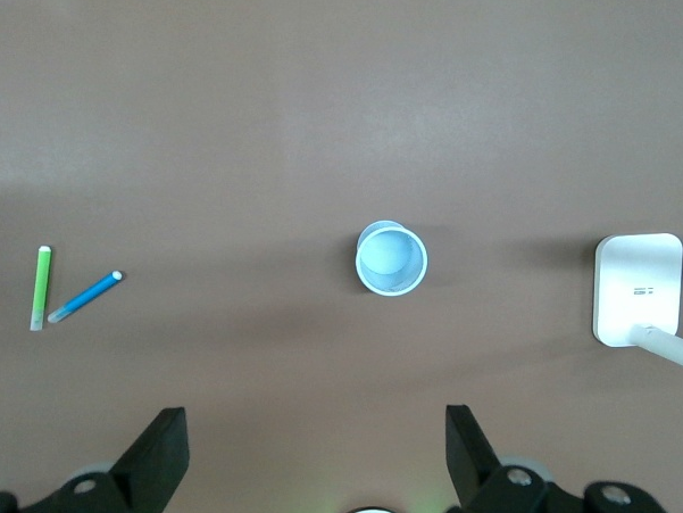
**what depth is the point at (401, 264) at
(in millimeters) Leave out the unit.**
646

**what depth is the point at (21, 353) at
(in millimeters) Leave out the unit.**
691

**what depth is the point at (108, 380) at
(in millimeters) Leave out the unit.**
696

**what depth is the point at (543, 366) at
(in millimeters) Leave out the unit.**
679

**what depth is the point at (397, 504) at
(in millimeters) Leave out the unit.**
725

